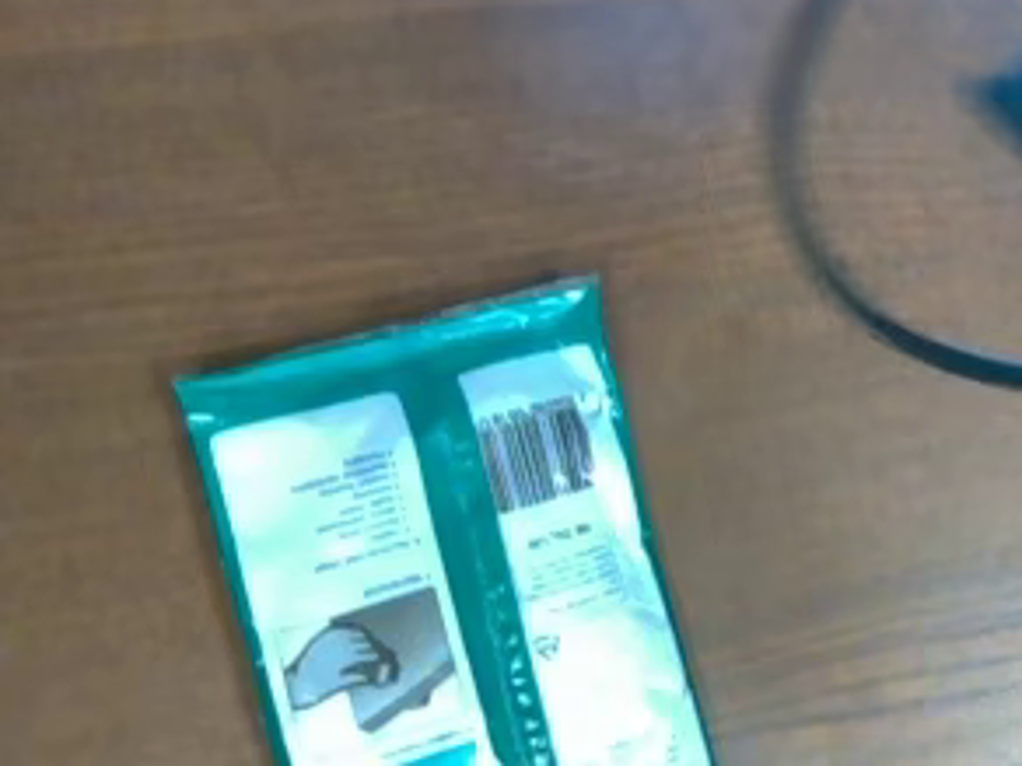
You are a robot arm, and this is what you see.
(1) Ignore everything else; how wide is the barcode (cm)? No need to be exact.
Solution: 4
(2) Report the depth value at the barcode. In cm, please. No need to be exact.
Solution: 37
(3) Compute the norm of the vector from the pale green packet at (x=418, y=463) to the barcode at (x=533, y=438). In cm, please. No need to be exact.
Solution: 4
